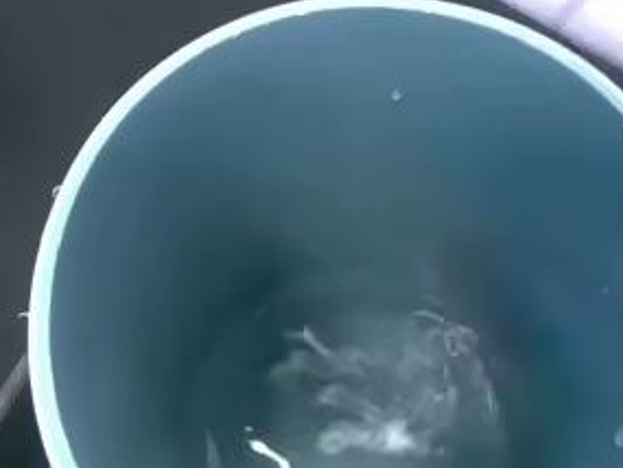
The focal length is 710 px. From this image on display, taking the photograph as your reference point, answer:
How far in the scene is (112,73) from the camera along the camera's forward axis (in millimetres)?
330

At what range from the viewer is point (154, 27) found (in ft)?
1.14

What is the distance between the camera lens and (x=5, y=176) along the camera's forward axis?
29.5 centimetres

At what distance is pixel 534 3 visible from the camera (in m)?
0.43

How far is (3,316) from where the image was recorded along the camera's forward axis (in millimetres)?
271

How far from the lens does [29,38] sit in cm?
32.6

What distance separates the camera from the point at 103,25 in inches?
13.38
